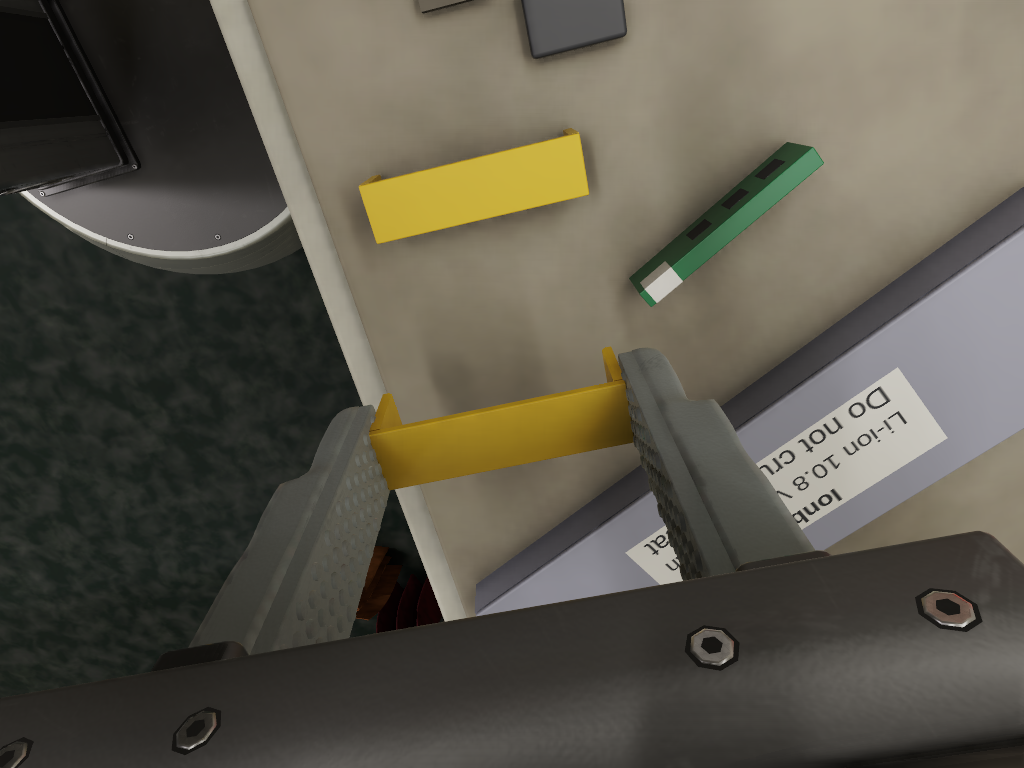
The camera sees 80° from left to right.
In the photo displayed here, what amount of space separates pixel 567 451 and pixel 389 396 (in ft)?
0.16

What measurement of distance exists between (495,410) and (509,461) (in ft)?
0.05

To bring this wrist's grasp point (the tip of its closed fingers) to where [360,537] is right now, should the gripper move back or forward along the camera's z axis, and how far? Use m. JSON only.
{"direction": "back", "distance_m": 0.028}

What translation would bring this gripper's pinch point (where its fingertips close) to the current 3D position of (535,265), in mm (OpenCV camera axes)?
(10, -45, 43)

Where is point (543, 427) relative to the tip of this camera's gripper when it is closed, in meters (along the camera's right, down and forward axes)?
(0.010, 0.003, -0.012)

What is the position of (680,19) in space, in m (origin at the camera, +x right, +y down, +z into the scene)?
(0.046, -0.099, 0.166)

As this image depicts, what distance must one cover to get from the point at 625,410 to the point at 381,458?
58 mm

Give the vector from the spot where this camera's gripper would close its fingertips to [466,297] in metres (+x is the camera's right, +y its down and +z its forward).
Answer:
(-0.012, -0.036, 0.047)

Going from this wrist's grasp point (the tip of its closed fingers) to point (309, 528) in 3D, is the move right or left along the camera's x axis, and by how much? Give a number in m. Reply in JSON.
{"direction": "left", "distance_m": 0.034}

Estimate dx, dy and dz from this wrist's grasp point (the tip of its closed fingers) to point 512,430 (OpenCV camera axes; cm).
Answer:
(0.3, 0.4, -1.2)

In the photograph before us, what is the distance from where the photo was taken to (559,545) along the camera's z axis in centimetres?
23.1

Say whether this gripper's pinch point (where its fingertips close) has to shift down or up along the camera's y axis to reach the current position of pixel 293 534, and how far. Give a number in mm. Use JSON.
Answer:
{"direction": "down", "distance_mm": 19}

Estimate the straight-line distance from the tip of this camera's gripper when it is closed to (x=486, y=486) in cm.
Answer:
8.6

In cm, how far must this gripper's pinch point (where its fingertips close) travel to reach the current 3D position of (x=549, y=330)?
6.0

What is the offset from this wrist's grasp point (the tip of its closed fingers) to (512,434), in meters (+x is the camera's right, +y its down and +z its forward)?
(0.003, 0.004, -0.011)

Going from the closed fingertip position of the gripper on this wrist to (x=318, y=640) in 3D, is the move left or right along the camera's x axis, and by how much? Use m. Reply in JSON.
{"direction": "left", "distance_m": 0.029}

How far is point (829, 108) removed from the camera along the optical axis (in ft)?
0.58

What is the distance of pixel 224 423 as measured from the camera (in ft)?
3.96

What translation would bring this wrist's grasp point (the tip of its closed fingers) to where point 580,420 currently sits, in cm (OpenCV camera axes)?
(1.8, 0.1, -1.3)

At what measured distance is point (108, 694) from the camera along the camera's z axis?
67mm
